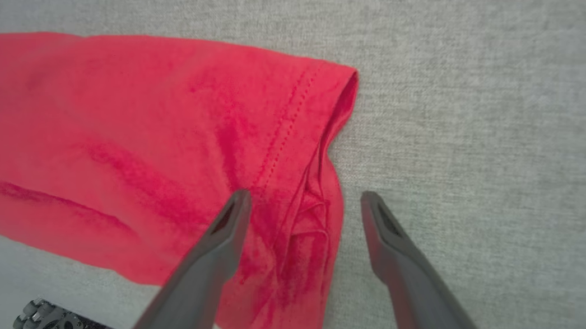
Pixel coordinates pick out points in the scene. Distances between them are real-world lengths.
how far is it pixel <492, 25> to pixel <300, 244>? about 0.113 metres
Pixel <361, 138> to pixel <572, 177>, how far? about 0.076 metres
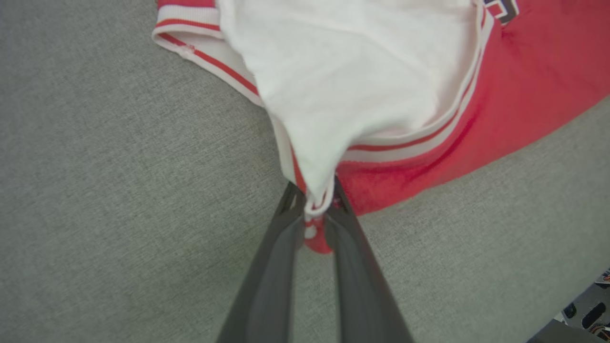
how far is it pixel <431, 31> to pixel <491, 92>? about 0.047 metres
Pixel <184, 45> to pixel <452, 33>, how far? about 0.148 metres
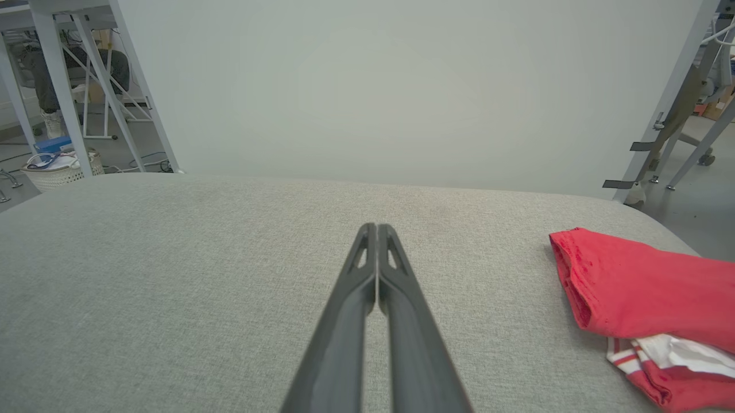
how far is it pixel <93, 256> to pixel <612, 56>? about 0.871 metres
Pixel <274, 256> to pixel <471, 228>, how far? about 0.237 metres
